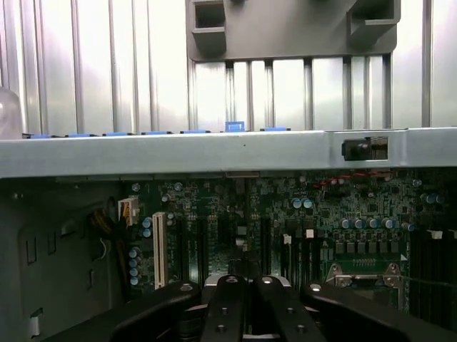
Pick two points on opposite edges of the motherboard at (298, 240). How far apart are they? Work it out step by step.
True size ≈ 27.5 cm
Opposite edges: (130, 240), (413, 240)
Size in the image = 413 − 130 = 283 px
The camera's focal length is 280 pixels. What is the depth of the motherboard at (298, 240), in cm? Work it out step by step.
Distance from the camera = focal length × true size / size in the image = 280 × 27.5 / 283 = 27.2 cm
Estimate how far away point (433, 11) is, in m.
0.28
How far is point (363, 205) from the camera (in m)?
0.27
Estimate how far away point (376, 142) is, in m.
0.12
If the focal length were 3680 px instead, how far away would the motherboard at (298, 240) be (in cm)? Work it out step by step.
Distance from the camera = focal length × true size / size in the image = 3680 × 27.5 / 283 = 357.6 cm
